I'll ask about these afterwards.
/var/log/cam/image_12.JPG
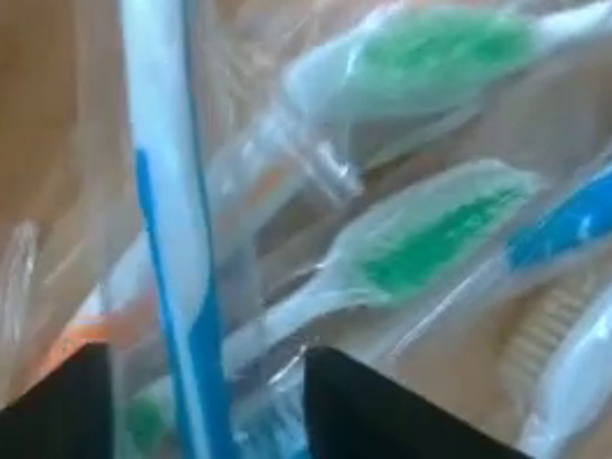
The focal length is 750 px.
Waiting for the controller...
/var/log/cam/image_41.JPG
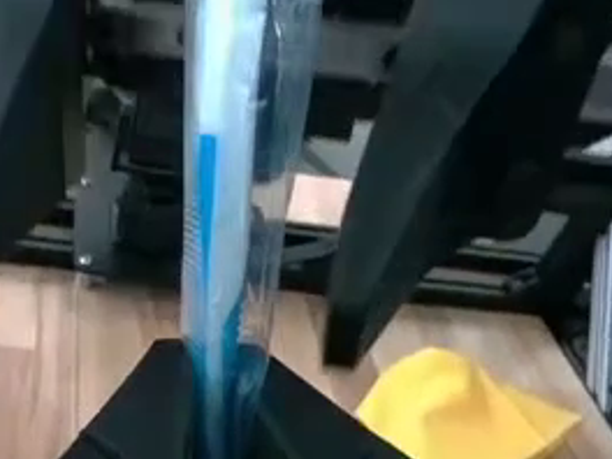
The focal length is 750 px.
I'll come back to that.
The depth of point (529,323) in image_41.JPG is 72.1 cm.
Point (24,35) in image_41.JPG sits 11.2 cm from the camera.
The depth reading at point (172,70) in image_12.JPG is 8.7 cm.
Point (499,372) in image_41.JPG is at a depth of 65.3 cm.
